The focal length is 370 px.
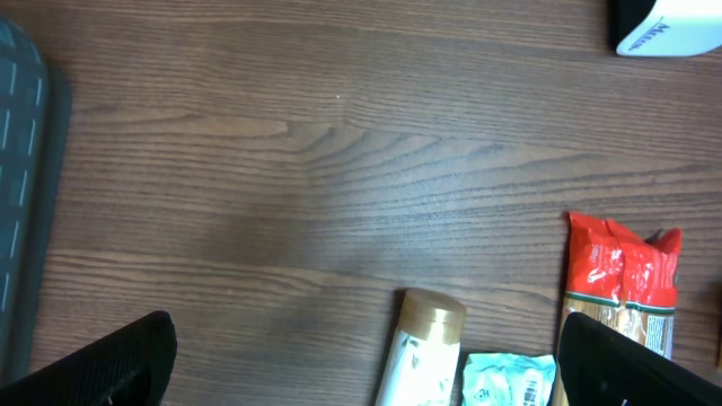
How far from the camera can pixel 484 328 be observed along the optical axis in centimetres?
30.8

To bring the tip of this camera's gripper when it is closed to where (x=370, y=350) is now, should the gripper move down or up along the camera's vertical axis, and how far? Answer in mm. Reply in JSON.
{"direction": "down", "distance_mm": 88}

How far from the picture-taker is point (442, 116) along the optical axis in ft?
1.041

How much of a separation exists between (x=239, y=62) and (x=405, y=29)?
147 millimetres

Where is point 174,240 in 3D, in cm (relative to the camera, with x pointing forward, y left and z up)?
(30.3, 15.6, -3.1)

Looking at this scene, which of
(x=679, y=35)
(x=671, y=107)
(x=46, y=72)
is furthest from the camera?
(x=671, y=107)

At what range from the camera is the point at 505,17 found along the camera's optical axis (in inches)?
12.79

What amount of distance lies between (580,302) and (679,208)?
13.5 centimetres

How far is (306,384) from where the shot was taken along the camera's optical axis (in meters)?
0.300

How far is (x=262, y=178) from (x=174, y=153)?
77 millimetres

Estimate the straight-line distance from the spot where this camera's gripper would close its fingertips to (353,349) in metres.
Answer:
0.225

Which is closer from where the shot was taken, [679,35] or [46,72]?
[46,72]

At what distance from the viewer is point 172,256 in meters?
0.302

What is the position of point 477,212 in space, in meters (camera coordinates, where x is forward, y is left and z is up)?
(0.313, -0.099, -0.007)

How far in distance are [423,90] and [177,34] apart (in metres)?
0.218

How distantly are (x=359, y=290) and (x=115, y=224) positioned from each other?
0.210 meters

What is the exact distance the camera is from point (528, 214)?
0.315 meters

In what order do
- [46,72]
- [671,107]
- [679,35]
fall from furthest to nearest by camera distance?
[671,107], [679,35], [46,72]

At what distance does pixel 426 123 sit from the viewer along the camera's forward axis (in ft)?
1.038

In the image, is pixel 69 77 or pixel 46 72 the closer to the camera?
pixel 46 72

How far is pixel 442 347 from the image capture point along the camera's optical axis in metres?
0.261

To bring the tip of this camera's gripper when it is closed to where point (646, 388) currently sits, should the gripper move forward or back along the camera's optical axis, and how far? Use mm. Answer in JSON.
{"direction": "back", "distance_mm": 32}

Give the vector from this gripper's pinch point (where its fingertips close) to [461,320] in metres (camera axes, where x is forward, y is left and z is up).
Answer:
(0.177, -0.075, -0.053)

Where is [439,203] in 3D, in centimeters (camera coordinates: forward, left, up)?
(31.3, -6.6, 0.0)

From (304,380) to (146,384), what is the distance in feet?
0.792

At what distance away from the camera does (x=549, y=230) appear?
0.315 m
